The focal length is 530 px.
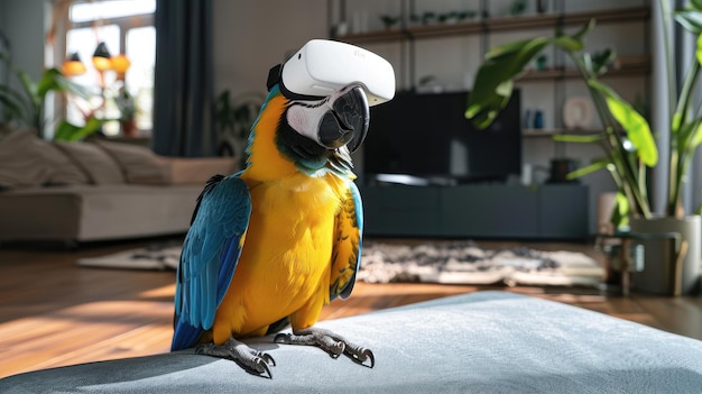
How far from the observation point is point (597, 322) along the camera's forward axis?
1.00m

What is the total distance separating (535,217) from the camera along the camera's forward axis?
3.97 metres

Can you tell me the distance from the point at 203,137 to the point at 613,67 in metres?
3.83

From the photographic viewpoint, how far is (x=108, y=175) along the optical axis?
12.4ft

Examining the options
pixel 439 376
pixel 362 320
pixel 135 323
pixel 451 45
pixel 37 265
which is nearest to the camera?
pixel 439 376

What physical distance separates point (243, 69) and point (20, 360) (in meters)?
4.71

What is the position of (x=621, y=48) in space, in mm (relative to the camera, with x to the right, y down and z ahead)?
(2149, -1174, 4234)

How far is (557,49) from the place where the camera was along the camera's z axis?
4379 millimetres

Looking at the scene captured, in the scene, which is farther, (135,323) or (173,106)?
(173,106)

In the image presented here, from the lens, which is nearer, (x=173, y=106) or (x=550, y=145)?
(x=550, y=145)

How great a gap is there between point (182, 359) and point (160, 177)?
138 inches

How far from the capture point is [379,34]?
461 cm

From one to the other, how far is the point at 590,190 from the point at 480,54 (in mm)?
1463

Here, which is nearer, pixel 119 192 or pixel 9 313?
pixel 9 313

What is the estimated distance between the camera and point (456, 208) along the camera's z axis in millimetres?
4145

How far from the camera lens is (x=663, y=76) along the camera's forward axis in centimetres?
343

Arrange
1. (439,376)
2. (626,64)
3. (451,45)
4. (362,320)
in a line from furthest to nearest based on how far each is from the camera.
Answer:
(451,45) > (626,64) > (362,320) > (439,376)

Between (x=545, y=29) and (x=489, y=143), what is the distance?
107cm

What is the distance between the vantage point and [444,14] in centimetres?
466

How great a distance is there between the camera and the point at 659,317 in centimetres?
145

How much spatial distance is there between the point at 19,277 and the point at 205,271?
1896 millimetres

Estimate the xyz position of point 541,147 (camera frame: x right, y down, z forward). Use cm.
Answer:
(159, -41, 446)

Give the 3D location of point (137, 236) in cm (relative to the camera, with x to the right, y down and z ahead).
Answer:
(-141, 26, 352)
